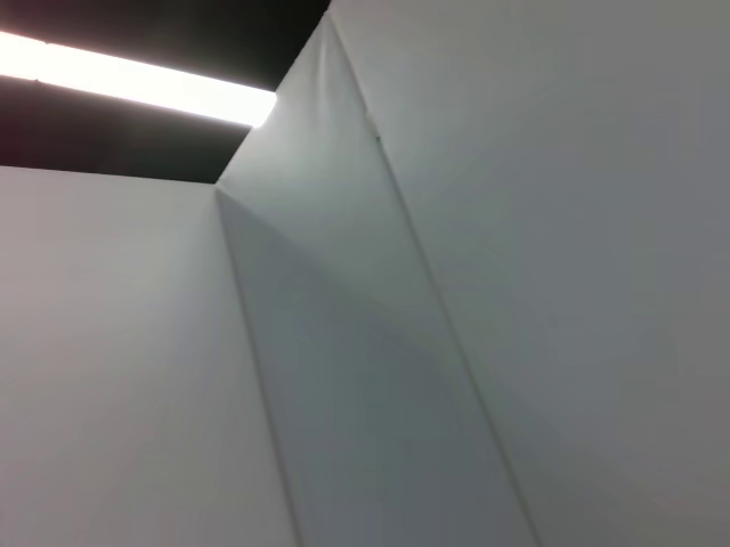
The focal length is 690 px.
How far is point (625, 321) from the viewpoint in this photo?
21.95 inches

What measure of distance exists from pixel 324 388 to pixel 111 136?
8.151ft

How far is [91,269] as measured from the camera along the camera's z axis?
1040mm

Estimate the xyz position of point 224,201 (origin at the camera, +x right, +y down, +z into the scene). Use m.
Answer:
(-0.262, -0.131, 1.220)

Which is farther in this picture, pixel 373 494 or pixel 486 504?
pixel 373 494

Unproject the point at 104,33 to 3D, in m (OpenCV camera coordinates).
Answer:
(-1.064, -0.960, 2.770)

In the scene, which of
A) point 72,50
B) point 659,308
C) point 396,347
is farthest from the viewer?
point 72,50

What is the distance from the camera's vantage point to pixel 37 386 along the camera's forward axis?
898 mm

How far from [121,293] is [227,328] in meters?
0.17

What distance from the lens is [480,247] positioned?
69.5 cm

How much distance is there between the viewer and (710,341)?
50.2cm

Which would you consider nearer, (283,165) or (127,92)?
(283,165)

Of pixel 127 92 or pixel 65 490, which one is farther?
pixel 127 92

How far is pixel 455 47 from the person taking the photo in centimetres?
74.6

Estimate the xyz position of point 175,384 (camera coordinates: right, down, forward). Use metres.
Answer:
(-0.283, 0.157, 0.994)

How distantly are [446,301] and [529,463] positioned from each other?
0.614ft

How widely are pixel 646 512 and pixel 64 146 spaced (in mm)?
2979

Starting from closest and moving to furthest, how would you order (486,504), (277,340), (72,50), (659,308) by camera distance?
1. (659,308)
2. (486,504)
3. (277,340)
4. (72,50)

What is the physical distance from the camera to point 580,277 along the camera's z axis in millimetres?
595

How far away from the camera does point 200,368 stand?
1.03 metres

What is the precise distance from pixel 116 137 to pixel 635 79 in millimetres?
2839

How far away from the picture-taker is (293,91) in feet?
3.43

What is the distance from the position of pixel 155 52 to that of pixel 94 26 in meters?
0.27
